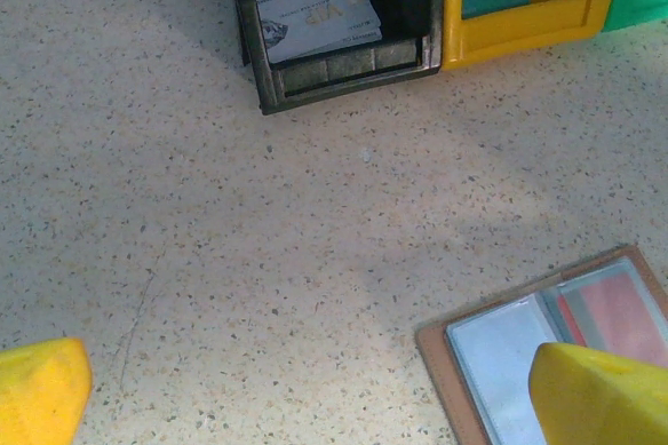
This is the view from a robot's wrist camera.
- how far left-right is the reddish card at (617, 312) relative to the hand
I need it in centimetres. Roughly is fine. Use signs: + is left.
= -19
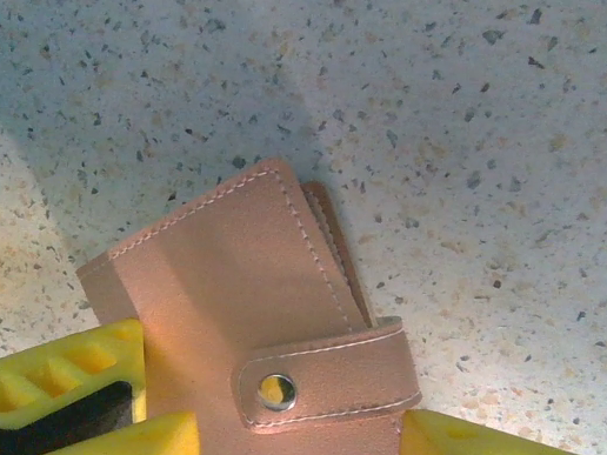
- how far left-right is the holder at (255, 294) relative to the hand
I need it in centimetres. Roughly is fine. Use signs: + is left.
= 1
